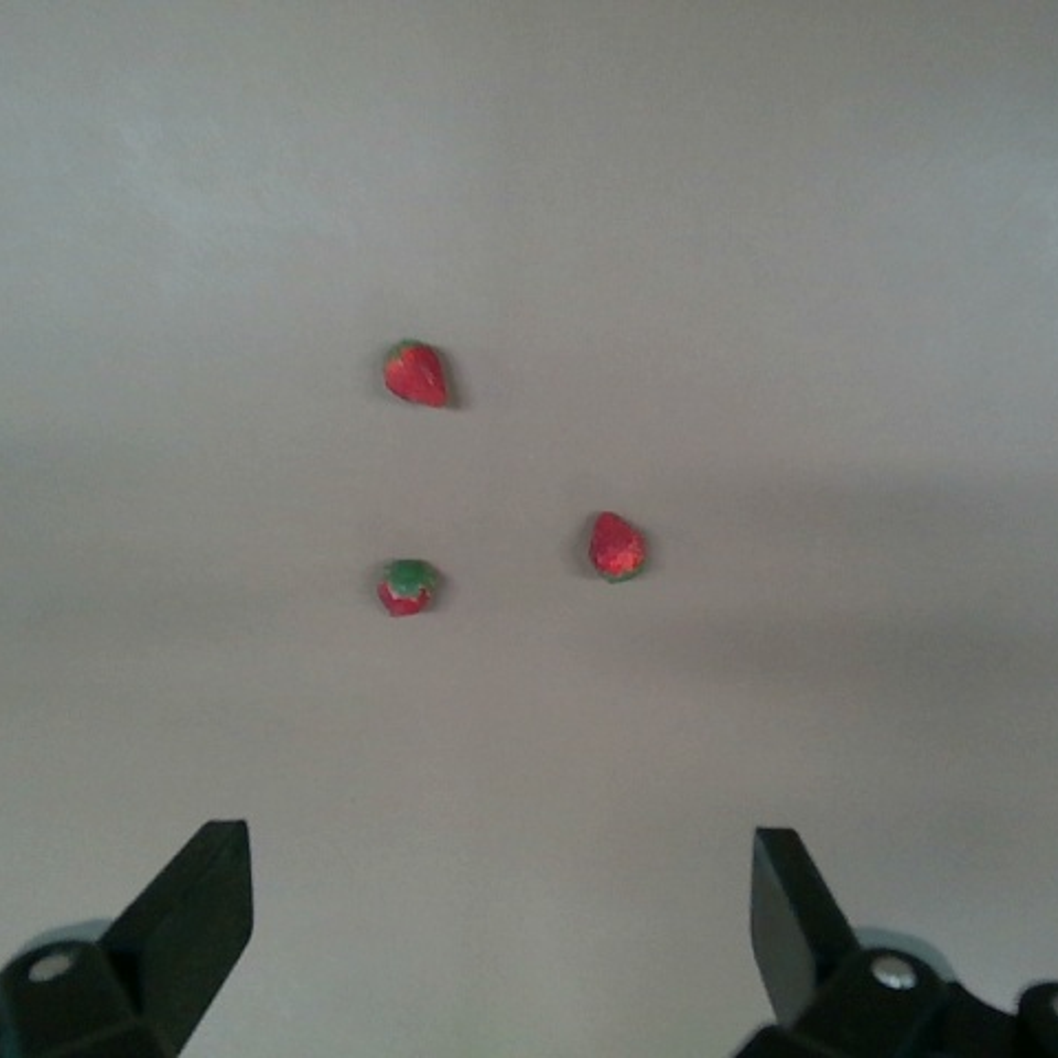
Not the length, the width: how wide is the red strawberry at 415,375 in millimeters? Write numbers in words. Thirty-one millimetres.
